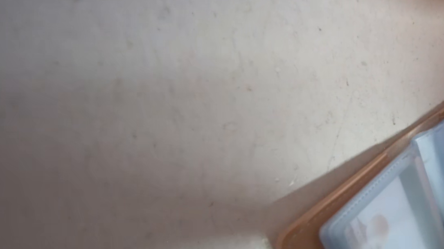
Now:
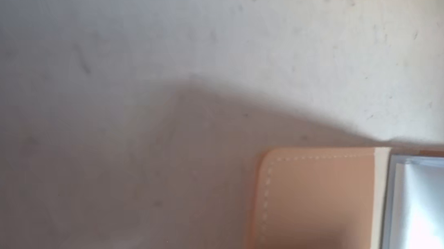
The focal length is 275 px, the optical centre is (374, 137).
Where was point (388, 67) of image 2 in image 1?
[433, 16]
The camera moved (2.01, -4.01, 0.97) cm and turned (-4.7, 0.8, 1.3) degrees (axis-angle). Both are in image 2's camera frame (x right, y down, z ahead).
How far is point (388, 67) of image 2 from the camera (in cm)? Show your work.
In image 1: (433, 16)
Lens distortion: small, but non-square pixels can throw off triangulation
Depth by eye ≈ 12.7 cm
